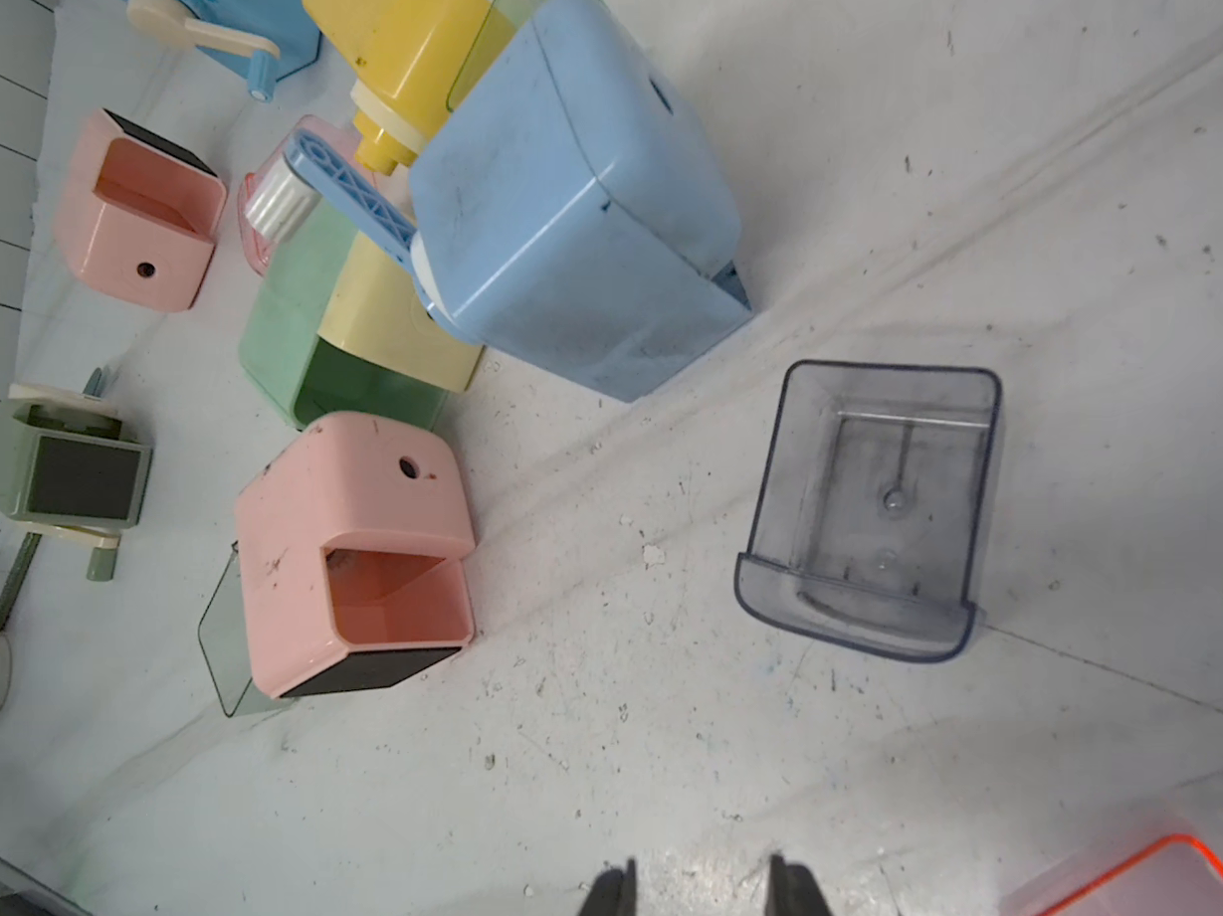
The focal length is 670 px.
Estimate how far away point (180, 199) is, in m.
0.369
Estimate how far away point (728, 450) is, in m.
0.205
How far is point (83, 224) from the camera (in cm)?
34.9
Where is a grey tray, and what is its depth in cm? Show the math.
Location: (877, 510)
Endpoints: (759, 493), (982, 519)
Size in pixels = √((982 - 759)² + (519 - 493)²) = 225 px
Real size ≈ 6.0 cm
Depth = focal length · real size / size in pixels = 670 · 6.0 / 225 = 17.9 cm
